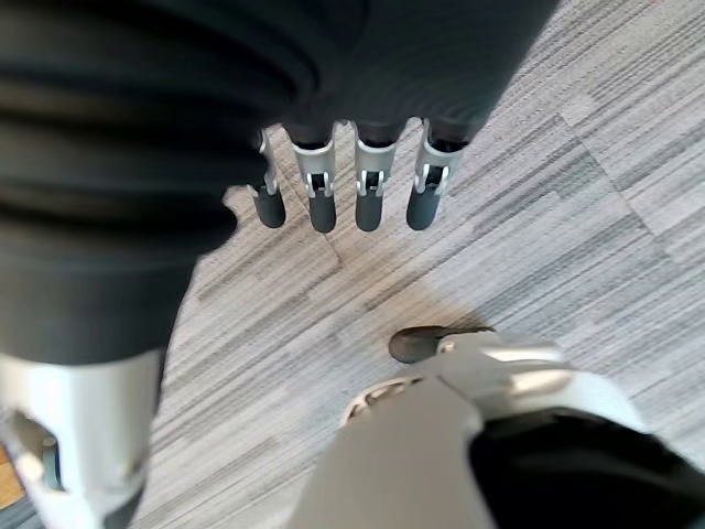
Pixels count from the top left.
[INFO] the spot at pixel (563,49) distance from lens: 51 cm
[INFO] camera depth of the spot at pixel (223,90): 6 cm
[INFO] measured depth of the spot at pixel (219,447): 68 cm
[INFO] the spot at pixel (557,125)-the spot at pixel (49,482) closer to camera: The spot at pixel (49,482)
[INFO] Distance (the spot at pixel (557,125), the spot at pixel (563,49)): 11 cm
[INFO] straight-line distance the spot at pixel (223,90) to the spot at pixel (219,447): 74 cm
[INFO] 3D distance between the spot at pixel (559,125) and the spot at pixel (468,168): 14 cm
